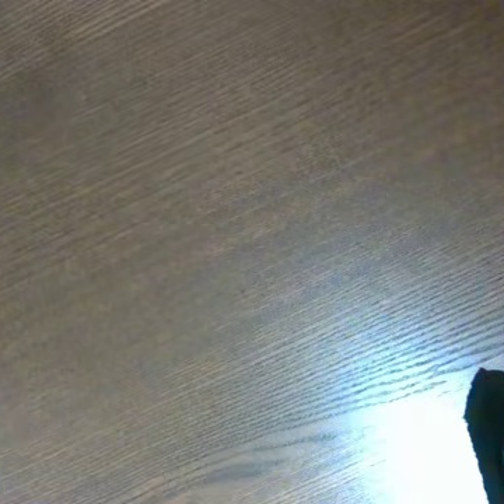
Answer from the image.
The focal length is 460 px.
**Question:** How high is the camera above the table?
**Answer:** The camera is at 26.4 centimetres.

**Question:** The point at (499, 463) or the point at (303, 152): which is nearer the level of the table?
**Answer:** It's the point at (303, 152).

